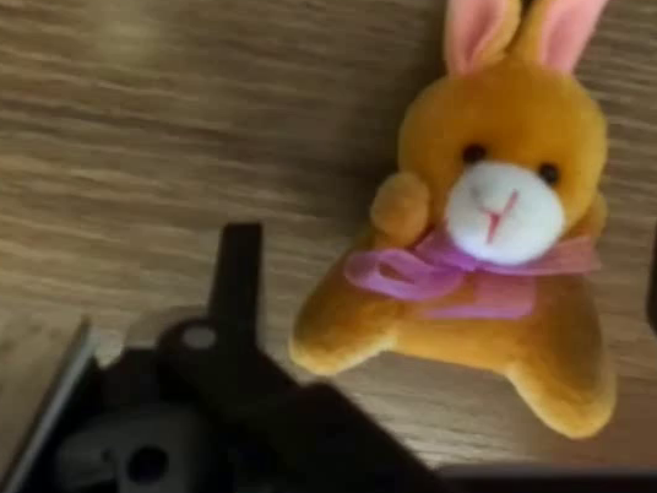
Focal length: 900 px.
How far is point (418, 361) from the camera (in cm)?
21.0
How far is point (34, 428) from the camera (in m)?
0.098
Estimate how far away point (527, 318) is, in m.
0.169
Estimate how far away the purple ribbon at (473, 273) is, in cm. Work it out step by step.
Actual size ≈ 4.7 cm
Endpoints: (345, 273), (585, 273)
Size in the image = 585 - 345 = 240 px
Depth = focal length · actual size / size in the image = 900 · 4.7 / 240 = 17.6 cm
